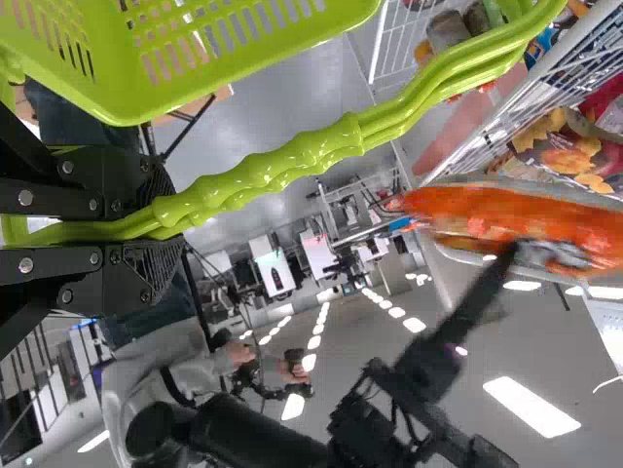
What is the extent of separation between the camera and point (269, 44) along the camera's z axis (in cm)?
30.9

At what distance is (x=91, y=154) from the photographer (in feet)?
0.463

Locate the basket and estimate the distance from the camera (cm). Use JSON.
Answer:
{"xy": [215, 58], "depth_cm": 31.5}

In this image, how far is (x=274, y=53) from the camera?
309 mm

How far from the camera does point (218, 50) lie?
31.6 cm

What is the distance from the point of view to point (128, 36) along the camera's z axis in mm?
310

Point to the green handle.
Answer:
[283, 171]
